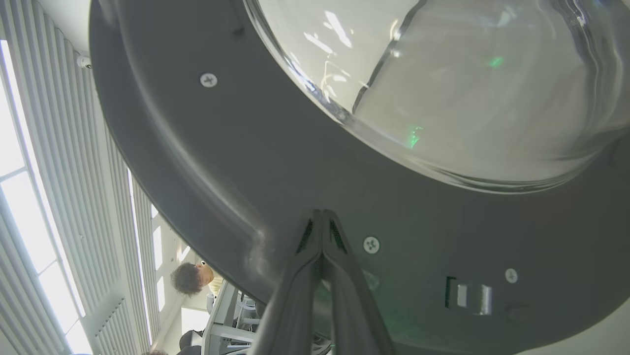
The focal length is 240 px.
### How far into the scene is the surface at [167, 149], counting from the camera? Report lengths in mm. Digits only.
95

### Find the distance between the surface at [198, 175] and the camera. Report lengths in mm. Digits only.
96

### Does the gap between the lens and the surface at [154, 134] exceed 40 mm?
Yes

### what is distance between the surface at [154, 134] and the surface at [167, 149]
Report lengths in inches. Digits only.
0.3

